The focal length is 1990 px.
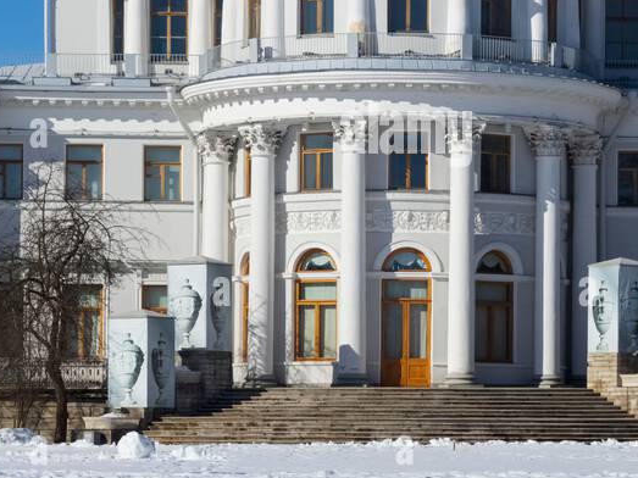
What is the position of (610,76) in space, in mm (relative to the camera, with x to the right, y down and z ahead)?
(7335, -4097, 49799)

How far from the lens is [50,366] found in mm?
38329

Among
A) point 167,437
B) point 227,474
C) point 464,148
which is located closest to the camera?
point 227,474

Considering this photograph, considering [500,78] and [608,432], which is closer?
[608,432]

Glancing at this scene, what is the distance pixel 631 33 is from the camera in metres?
50.3

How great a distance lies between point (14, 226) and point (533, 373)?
42.6 feet

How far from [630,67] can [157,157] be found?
1215 centimetres

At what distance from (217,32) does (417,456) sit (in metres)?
22.9

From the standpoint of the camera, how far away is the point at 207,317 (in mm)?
40091

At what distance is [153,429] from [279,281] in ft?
27.6

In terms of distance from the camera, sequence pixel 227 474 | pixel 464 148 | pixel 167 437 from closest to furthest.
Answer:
1. pixel 227 474
2. pixel 167 437
3. pixel 464 148

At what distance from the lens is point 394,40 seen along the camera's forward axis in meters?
44.5

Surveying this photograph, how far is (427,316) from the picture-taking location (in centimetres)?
4421

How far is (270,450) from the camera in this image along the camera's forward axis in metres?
31.2

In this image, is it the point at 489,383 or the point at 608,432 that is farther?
the point at 489,383

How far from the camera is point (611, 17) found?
50.3m

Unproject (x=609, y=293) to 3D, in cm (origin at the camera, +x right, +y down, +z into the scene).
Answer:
(577, 108, 3945)

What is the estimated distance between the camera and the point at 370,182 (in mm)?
44006

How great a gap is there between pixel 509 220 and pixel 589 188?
262cm

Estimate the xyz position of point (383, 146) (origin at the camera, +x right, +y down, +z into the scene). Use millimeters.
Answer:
(1418, -2020, 43631)

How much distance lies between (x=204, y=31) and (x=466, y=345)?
1228cm

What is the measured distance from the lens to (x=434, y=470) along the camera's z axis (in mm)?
24911

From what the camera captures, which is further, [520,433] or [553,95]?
[553,95]
